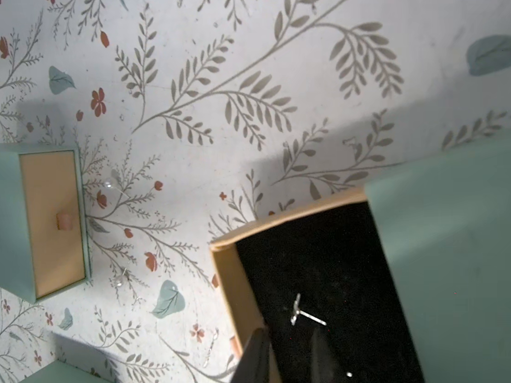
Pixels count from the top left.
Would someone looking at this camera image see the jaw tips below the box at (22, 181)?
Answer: Yes.
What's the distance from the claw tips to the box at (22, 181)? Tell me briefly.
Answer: Approximately 192mm.
